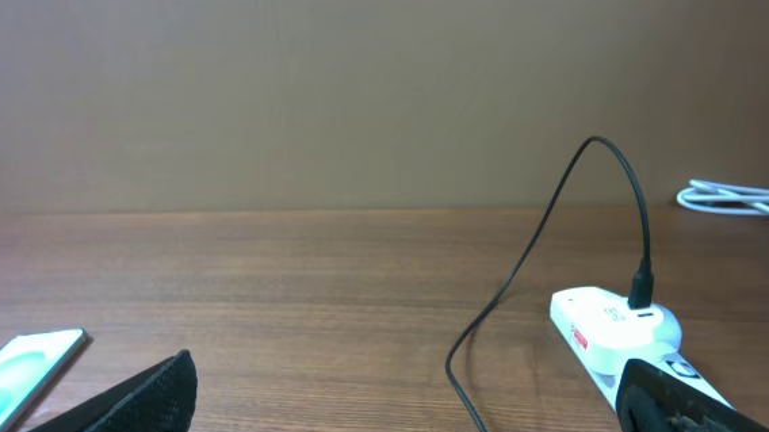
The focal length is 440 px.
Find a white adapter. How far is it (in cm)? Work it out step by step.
Position in the image: (615, 333)
Edges: (594, 382), (679, 324)
Apparent size = sqrt((679 - 594)**2 + (382 - 324)**2) = 103 px
True size ~ 7.1 cm
Distance = focal length * true size / apparent size = 440 * 7.1 / 103 = 30.3 cm
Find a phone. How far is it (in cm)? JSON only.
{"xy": [15, 374], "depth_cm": 36.1}
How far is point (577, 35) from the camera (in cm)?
52.2
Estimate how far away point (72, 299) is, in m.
0.471
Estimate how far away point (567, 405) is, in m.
0.310
